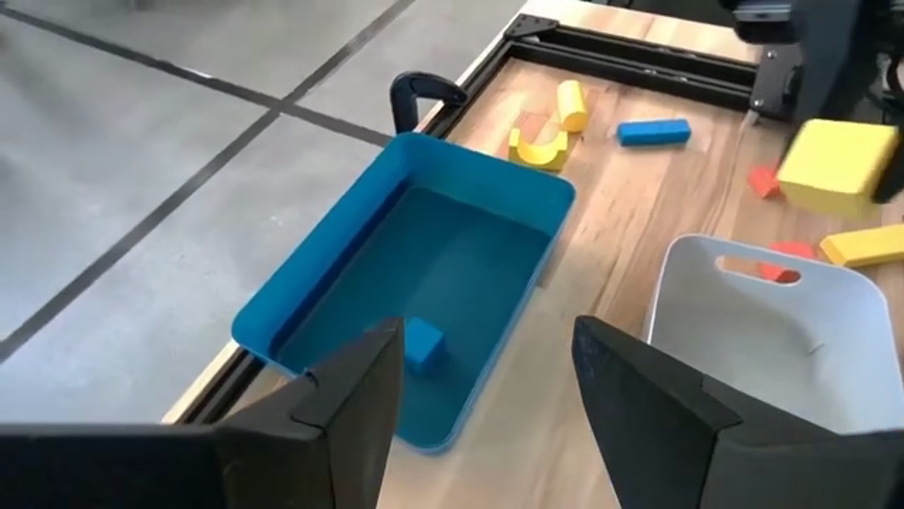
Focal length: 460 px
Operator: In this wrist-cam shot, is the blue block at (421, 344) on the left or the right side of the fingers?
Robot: left
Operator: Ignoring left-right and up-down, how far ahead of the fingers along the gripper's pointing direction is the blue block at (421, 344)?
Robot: 214 mm
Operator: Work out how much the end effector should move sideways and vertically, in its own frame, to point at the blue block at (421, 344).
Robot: 37 mm left; 128 mm down
